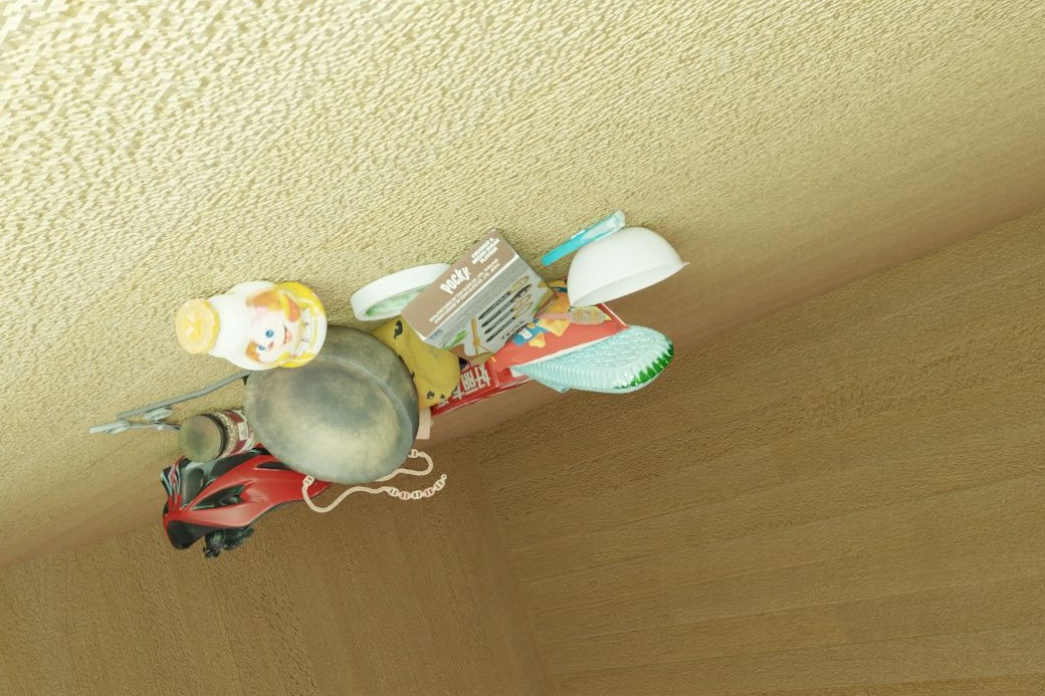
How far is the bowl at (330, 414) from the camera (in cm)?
85.9
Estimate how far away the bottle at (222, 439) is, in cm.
110.3
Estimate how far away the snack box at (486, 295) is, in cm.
80.9
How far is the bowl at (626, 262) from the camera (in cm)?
90.0
